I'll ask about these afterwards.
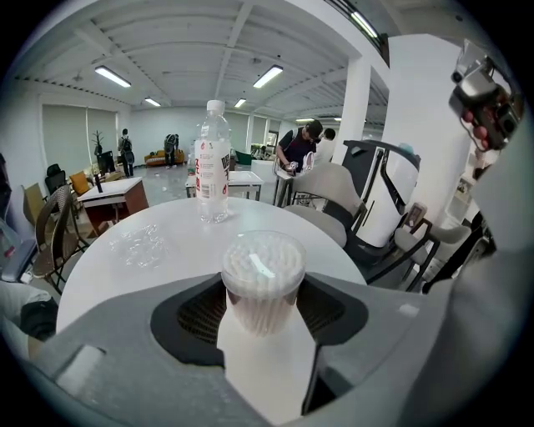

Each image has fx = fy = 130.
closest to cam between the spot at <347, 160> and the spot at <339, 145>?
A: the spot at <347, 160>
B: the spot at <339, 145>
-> A
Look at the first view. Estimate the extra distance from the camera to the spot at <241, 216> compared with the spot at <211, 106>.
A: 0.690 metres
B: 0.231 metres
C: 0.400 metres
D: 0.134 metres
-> D
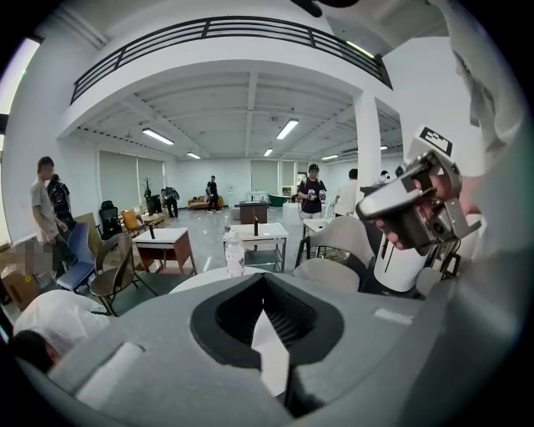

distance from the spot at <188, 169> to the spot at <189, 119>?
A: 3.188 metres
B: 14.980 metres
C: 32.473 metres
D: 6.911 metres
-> A
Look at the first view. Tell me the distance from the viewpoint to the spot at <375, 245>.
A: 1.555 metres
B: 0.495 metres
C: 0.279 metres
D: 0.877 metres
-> D
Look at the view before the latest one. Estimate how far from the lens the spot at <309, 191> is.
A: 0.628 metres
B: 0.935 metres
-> B
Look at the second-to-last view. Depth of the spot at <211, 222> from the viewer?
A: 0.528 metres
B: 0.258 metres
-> B
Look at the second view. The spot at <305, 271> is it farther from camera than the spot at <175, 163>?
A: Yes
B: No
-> B
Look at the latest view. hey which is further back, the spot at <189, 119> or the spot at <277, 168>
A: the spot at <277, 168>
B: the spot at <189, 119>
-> A
